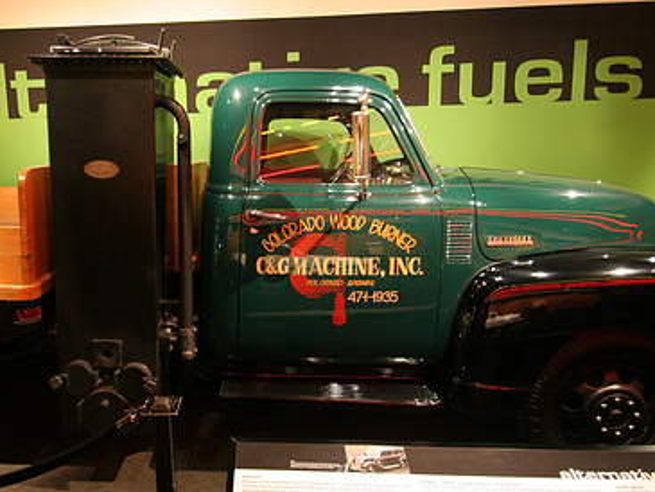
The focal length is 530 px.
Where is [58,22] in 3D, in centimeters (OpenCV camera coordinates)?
(-200, -167, 368)

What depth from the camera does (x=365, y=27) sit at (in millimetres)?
3908

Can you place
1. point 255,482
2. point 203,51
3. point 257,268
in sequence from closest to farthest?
1. point 255,482
2. point 257,268
3. point 203,51

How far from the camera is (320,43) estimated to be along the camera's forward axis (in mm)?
3894

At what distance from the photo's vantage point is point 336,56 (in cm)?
392

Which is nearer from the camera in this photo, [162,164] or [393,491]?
[393,491]

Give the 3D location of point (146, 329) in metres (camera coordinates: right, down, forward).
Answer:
(-0.74, 0.34, 2.06)

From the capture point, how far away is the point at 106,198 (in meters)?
1.95

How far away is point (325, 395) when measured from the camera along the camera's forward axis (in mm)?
2385

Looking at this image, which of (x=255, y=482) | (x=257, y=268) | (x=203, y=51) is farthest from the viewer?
(x=203, y=51)

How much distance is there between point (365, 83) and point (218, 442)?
1916mm

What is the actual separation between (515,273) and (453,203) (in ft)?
1.30

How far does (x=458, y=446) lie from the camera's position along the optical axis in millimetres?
1722

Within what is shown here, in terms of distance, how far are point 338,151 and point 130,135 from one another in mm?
1059

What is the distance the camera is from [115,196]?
1954 mm

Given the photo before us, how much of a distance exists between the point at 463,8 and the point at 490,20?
21cm

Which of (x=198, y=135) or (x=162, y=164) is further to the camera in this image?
(x=198, y=135)

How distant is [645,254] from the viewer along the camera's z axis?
259 cm

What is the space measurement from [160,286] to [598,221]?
2018 mm

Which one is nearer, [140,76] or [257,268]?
[140,76]

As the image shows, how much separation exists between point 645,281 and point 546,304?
1.34 ft

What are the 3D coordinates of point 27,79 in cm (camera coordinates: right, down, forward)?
(-229, -128, 375)

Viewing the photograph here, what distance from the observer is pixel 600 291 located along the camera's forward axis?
7.81ft
